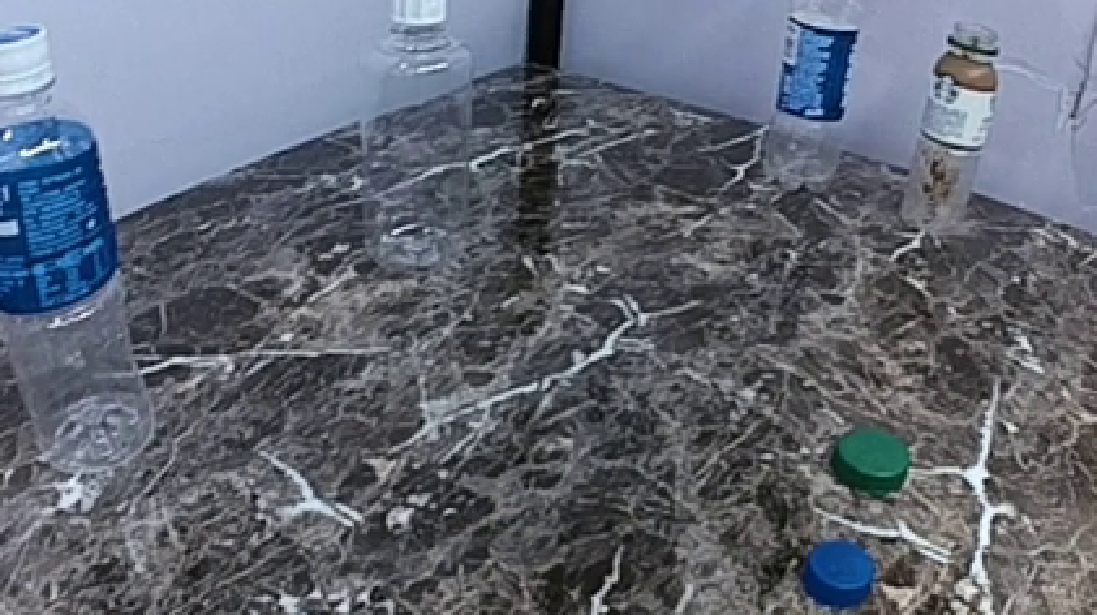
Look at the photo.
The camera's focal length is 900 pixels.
If the bottle near column 45, row 238 drifted to the left in the image, would it gain clearance from the blue label near column 814, row 53?
yes
Someone behind the camera is looking at the bottle near column 45, row 238. Which way should they turn their head to see the green cap near column 874, row 459, right or left?
right
Scanning the photo bottom row first and moving up, which gets encountered earlier, the green cap near column 874, row 459 or the bottle near column 45, row 238?
the green cap
If the camera pans right, will the blue label near column 814, row 53 drift toward the middle of the frame?
yes
